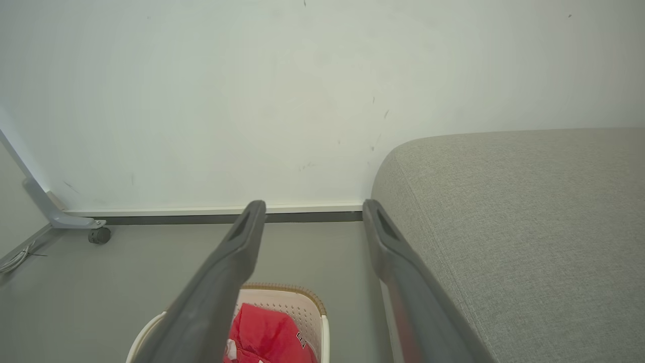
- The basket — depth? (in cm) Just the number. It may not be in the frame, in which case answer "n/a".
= 46.4
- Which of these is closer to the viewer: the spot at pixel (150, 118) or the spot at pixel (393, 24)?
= spot at pixel (393, 24)
